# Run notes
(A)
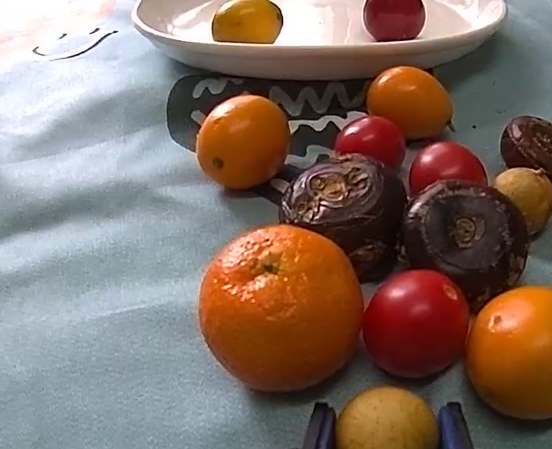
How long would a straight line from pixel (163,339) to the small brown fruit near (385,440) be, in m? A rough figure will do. About 0.08 m.
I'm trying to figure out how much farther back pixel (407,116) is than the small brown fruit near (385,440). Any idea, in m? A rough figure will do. About 0.11 m.
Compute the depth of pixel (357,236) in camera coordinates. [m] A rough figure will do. About 0.16 m.
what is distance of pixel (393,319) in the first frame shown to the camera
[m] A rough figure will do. About 0.12 m.
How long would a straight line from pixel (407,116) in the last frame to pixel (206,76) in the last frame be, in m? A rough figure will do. About 0.11 m.
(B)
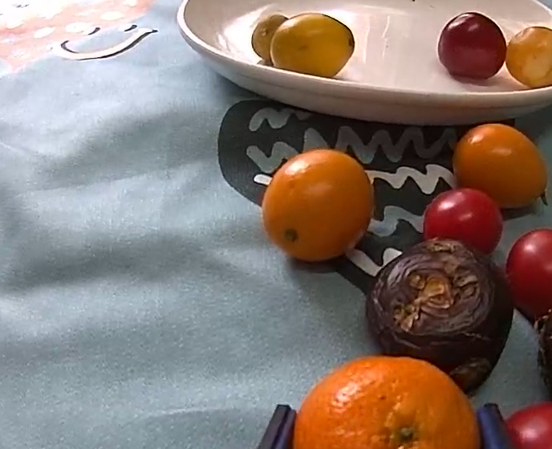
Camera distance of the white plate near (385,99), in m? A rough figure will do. About 0.20 m.
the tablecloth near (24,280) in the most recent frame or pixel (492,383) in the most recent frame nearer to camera Pixel (492,383) in the most recent frame.
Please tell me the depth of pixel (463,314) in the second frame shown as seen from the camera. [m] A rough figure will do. About 0.13 m.
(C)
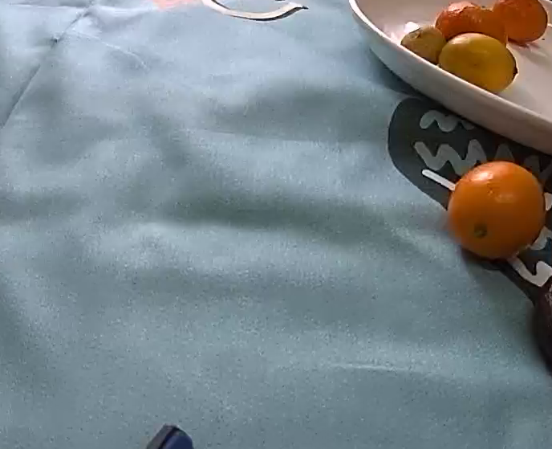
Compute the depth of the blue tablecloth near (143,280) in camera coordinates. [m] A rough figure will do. About 0.16 m.
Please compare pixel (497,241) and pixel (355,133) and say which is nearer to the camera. Pixel (497,241).
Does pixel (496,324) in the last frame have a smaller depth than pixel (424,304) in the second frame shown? Nope.
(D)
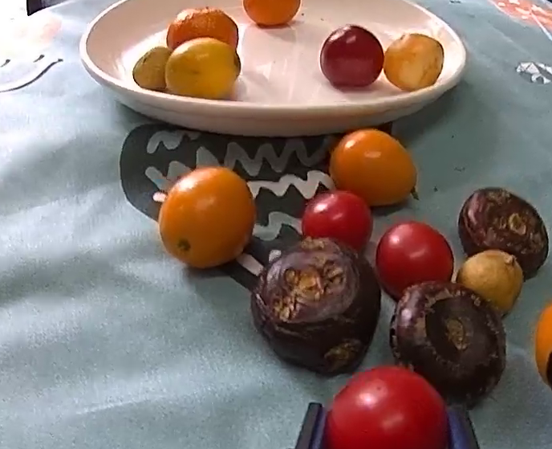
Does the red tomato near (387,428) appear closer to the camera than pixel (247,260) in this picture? Yep.
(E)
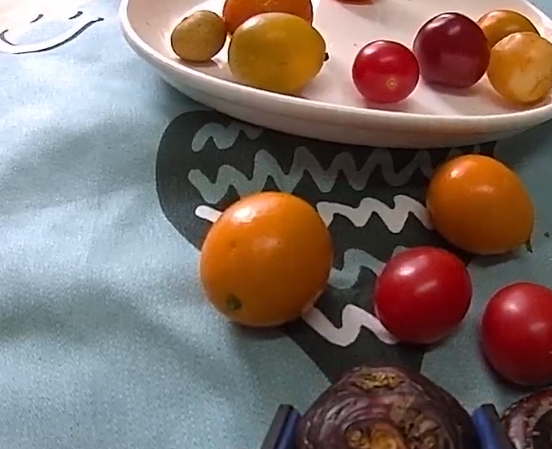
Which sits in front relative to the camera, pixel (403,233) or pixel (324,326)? Pixel (324,326).
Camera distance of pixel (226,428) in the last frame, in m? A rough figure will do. About 0.12 m.
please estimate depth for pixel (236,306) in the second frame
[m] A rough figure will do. About 0.16 m.
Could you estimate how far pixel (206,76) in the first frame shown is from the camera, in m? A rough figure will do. About 0.26 m.
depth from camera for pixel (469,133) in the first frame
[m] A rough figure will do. About 0.23 m.
